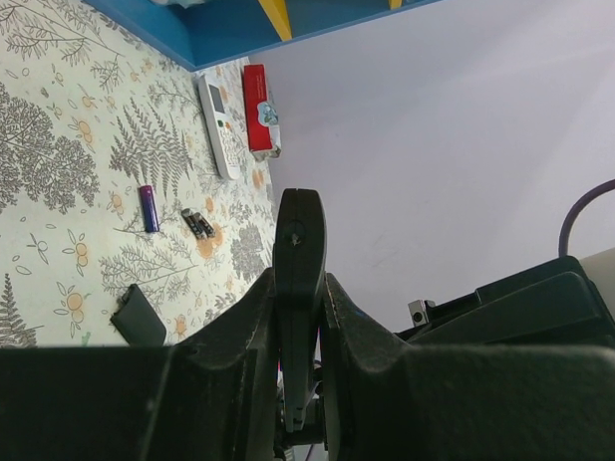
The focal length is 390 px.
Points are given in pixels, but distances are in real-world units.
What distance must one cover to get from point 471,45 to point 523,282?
2.516 feet

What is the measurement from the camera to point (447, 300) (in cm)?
80.6

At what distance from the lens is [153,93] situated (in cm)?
40.7

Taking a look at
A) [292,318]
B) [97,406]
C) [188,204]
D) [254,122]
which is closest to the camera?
[97,406]

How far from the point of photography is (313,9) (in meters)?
0.476

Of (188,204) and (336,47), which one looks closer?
(188,204)

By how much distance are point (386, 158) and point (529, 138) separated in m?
0.283

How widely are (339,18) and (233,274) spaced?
13.75 inches

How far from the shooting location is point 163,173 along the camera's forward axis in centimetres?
39.6

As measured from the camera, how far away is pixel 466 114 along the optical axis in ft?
2.631

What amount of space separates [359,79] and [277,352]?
0.836 meters

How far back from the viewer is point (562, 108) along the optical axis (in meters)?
0.762

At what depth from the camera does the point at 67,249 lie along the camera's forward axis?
25.4 centimetres

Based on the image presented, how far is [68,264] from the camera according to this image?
253 mm

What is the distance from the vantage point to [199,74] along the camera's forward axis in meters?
0.546

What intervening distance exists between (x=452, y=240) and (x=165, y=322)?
627 millimetres

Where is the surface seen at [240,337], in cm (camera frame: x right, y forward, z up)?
(-1.4, 8.3, -2.3)

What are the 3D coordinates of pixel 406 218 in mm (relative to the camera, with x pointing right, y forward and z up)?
(208, 826, 25)

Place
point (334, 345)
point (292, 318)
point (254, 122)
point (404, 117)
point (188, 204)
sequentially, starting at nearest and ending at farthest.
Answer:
point (334, 345) → point (292, 318) → point (188, 204) → point (254, 122) → point (404, 117)

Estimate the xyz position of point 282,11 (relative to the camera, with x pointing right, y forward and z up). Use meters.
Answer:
(-0.029, 0.444, 0.251)

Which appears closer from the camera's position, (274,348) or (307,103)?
(274,348)

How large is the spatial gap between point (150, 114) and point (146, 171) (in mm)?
68

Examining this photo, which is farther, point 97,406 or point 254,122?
point 254,122
